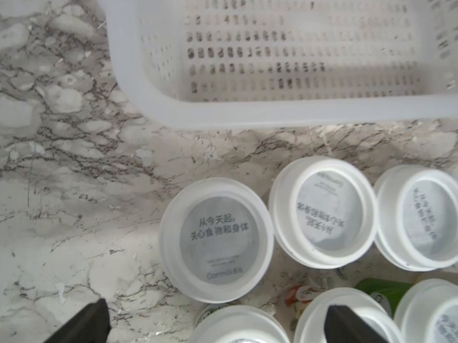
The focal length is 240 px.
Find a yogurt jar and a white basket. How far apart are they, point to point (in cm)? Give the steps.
Yogurt jar: at (216, 227), depth ≈ 15.7 cm
White basket: at (247, 41), depth ≈ 24.4 cm
Offset across the image ≈ 16.1 cm
Depth offset = 24.4 - 15.7 = 8.7 cm
Straight-line distance = √(offset across the image² + depth offset²) = √(16.1² + 8.7²) = 18.3 cm
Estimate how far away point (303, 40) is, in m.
0.255
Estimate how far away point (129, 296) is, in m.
0.203
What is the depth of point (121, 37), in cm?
12.1
